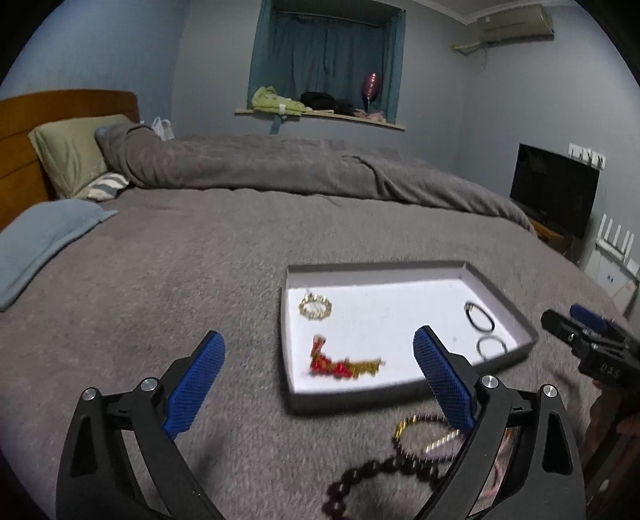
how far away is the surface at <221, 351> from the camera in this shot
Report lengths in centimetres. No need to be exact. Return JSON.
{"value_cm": 11}
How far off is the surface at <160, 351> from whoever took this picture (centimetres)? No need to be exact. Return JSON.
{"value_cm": 21}
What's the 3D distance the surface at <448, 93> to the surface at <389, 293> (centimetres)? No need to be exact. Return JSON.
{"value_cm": 269}
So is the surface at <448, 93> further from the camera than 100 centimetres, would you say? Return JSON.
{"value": true}
